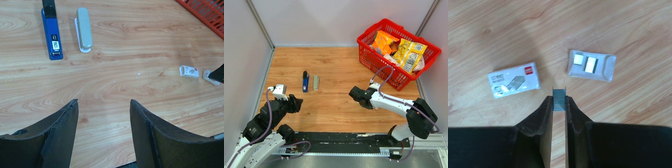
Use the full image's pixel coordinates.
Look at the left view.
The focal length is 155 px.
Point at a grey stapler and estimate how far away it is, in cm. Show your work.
Location: (84, 29)
Edge pixels: (79, 7), (87, 52)
Apparent span = √((87 − 79)² + (52 − 7)²) = 46 px
True span ≈ 11.1 cm
Distance from the camera = focal length × true span ÷ apparent span = 155 × 11.1 ÷ 46 = 37.4 cm
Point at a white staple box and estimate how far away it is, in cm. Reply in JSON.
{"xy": [210, 77], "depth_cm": 44.0}
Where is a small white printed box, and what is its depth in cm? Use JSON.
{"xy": [188, 71], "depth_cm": 46.8}
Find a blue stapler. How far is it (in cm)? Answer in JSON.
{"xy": [52, 36], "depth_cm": 34.9}
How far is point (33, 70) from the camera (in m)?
0.354
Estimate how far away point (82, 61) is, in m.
0.397
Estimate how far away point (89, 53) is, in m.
0.409
